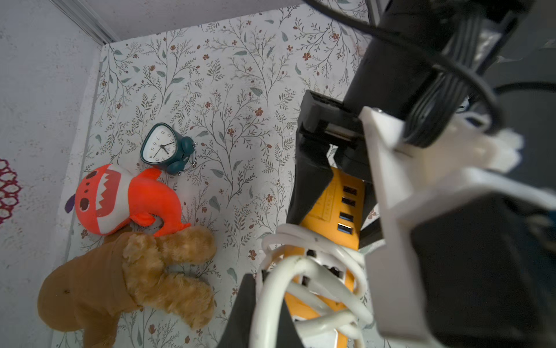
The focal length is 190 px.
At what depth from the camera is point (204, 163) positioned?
425 millimetres

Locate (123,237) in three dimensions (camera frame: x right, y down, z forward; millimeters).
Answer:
(-240, 105, 331)

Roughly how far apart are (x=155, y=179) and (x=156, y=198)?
7.1cm

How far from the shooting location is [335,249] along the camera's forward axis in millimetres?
135

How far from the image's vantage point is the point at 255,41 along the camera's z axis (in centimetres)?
47.7

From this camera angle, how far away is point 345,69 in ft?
1.380

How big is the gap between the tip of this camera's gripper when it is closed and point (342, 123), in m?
0.088

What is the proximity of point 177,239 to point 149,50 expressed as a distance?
1.603 feet

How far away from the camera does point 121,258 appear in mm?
304

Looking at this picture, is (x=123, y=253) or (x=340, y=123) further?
(x=123, y=253)

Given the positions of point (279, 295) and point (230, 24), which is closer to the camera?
point (279, 295)

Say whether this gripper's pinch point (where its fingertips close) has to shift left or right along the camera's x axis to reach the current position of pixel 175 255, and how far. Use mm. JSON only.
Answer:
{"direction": "left", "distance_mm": 149}

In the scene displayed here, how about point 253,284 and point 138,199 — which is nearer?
point 253,284

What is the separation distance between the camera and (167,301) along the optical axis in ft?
0.984

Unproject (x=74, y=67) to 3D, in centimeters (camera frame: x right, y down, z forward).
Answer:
(-50.2, -25.8, 51.3)

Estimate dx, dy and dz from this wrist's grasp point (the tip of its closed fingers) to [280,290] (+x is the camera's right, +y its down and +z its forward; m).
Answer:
(0.006, -0.009, -0.022)

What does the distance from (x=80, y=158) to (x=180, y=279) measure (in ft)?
1.351

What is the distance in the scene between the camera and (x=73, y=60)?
512 mm

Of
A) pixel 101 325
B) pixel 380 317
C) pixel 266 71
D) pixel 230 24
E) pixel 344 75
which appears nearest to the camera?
pixel 380 317

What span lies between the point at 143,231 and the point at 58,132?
0.318 metres

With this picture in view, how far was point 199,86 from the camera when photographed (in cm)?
47.4

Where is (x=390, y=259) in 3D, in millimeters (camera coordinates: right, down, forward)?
(44, 29, 68)

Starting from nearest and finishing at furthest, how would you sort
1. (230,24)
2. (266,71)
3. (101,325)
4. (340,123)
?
1. (340,123)
2. (101,325)
3. (266,71)
4. (230,24)

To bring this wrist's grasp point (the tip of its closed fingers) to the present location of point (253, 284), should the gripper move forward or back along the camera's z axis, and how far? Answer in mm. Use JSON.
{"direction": "back", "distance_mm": 18}

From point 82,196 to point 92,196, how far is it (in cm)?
2.7

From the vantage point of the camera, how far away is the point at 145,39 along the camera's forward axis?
0.544 m

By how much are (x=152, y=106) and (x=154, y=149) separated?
14.9 centimetres
